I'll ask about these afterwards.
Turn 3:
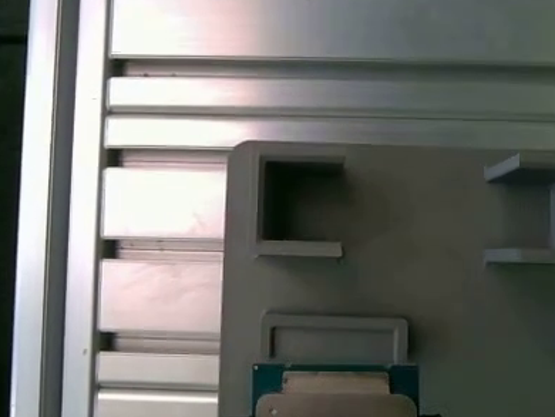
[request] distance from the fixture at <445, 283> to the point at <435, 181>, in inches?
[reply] ~1.7 inches.
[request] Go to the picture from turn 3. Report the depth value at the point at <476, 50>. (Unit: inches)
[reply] ~9.6 inches.
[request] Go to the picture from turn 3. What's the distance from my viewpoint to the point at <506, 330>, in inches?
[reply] ~8.9 inches.
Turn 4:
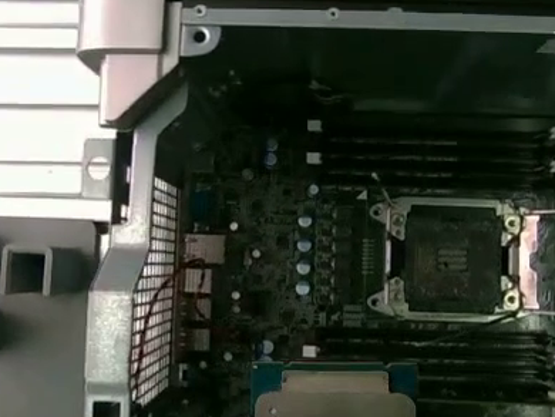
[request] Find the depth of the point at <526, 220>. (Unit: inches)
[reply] ~13.2 inches.
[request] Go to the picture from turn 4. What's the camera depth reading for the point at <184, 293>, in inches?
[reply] ~13.1 inches.
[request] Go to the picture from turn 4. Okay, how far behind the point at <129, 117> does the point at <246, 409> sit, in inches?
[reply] ~4.8 inches.
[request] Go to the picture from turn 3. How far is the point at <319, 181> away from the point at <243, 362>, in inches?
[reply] ~3.2 inches.
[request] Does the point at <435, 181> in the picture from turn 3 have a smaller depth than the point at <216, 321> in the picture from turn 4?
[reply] Yes.
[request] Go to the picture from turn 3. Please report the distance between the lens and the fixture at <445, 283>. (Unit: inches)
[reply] ~9.0 inches.
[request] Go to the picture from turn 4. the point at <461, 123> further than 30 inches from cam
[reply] No.
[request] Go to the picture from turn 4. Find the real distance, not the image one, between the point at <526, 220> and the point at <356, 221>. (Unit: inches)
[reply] ~4.0 inches.
